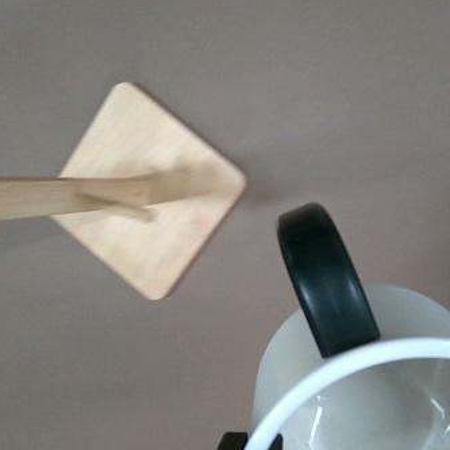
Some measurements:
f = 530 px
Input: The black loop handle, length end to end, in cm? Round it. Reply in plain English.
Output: The span of the black loop handle along its longest direction is 4 cm.
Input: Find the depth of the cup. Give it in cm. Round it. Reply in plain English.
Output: The distance from the camera to the cup comes out to 20 cm.
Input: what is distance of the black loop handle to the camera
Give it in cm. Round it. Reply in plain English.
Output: Measured from the camera, the black loop handle is 12 cm away.
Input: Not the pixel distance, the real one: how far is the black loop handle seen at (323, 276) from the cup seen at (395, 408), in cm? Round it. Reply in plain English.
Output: The black loop handle seen at (323, 276) and the cup seen at (395, 408) sit about 10 cm from each other.
